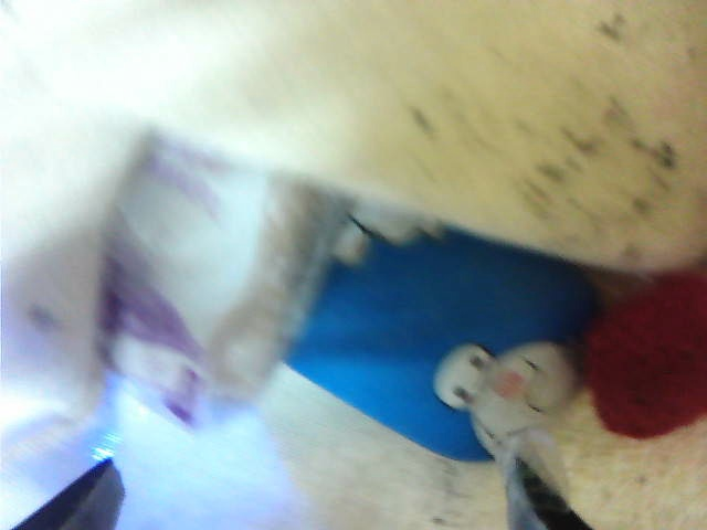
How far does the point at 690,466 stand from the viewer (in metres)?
0.15

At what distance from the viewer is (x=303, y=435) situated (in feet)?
0.54

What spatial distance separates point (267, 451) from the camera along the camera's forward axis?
166 millimetres

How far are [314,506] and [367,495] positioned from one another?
0.02 metres

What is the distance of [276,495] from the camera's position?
16.9 cm

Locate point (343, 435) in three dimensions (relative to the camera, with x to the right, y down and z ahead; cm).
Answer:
(-0.5, 5.6, 16.3)

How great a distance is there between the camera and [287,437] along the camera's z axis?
0.542 feet

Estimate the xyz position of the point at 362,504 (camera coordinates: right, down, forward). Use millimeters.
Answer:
(1, 80, 167)

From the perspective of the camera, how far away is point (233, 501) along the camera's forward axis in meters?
0.17

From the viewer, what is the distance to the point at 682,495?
157mm

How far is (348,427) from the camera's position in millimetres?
162
